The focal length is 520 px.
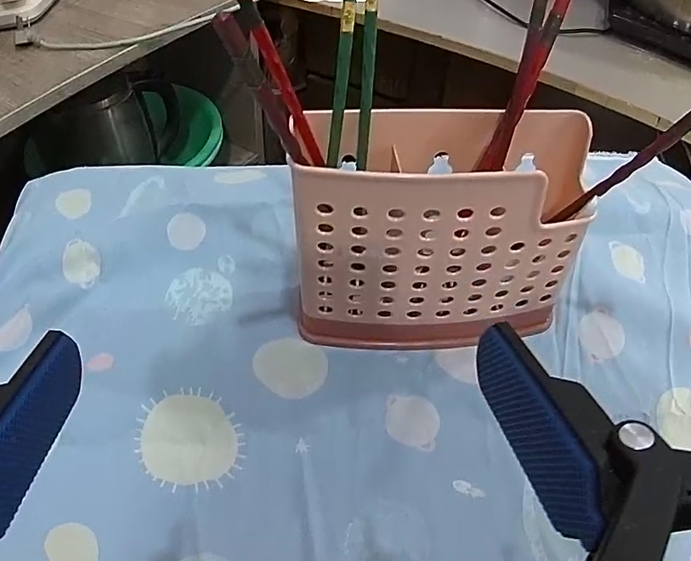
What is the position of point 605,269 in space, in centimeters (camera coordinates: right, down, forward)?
(21.5, -0.1, 39.6)

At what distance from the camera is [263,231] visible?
1.326 feet

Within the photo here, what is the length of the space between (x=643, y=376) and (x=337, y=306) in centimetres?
23.5

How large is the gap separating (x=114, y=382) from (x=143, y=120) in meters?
0.557

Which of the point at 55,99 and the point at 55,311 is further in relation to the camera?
the point at 55,99

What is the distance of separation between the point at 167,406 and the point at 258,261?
13.6cm

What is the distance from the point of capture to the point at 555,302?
13.95 inches

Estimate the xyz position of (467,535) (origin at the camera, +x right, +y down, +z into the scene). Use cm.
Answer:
(7.4, 15.2, 27.6)

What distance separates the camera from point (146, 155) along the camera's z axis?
78.5cm

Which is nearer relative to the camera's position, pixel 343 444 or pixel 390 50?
pixel 343 444

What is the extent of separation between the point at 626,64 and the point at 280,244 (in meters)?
0.568

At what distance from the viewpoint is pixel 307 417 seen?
323mm

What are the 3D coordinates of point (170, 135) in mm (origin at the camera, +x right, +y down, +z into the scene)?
(-294, -240, 821)

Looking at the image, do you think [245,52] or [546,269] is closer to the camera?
[245,52]

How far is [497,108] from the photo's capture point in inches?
29.16

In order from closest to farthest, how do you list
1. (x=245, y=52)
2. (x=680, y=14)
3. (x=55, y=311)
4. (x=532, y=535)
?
(x=245, y=52) < (x=532, y=535) < (x=55, y=311) < (x=680, y=14)

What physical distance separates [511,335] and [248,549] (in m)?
0.227

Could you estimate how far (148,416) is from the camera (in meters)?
0.308

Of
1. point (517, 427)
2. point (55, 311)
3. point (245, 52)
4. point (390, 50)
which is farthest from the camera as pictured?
point (390, 50)

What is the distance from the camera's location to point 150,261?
38.5 centimetres

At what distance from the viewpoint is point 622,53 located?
637 mm

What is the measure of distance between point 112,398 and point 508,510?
0.257 m

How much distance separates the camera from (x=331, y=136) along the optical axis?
0.299 metres
